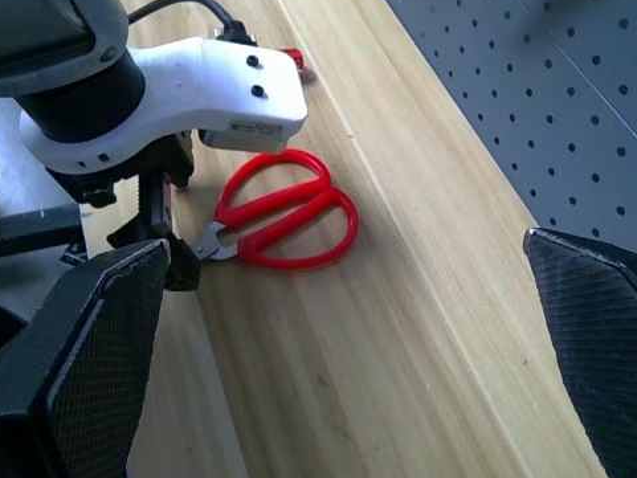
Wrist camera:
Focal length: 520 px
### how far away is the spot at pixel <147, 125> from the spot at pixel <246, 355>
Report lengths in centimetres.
The vector from the spot at pixel <246, 355> to the spot at pixel <147, 125> has a length of 13.8 cm.

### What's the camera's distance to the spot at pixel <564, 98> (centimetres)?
Judging by eye, the spot at pixel <564, 98> is 31.4 cm from the camera.

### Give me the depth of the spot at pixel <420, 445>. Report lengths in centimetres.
The spot at pixel <420, 445> sits 27.5 cm from the camera.

